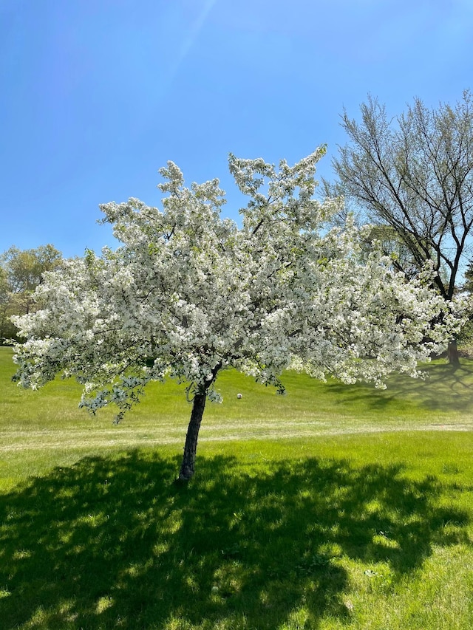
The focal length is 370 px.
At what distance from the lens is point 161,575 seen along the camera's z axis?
6941 millimetres

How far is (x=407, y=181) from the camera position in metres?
36.3

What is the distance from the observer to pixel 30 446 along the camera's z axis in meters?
18.5

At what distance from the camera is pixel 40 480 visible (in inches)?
493

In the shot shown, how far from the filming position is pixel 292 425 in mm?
23469

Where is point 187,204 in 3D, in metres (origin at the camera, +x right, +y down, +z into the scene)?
(-1.43, -3.20, 10.75)

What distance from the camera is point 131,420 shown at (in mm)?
25812

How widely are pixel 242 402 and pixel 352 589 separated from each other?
85.5 feet

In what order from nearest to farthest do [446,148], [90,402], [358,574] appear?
1. [358,574]
2. [90,402]
3. [446,148]

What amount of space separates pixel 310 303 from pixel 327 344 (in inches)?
48.4

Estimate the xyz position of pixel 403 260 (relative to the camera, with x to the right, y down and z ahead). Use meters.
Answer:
(18.37, -6.00, 40.62)

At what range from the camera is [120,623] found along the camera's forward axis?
5758mm

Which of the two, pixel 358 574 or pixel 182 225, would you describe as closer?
pixel 358 574

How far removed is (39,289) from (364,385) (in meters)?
35.2

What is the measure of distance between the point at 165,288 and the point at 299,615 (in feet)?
24.5

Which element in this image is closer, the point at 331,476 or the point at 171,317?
the point at 171,317

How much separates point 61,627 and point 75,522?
3.85 m

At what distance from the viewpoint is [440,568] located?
645 cm

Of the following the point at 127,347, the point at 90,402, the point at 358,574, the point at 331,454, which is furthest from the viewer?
the point at 331,454

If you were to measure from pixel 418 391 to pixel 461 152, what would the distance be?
75.5 feet

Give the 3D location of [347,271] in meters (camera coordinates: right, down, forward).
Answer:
(3.27, -1.28, 10.88)

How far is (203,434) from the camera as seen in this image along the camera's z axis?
20281 mm

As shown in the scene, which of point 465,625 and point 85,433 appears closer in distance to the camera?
point 465,625
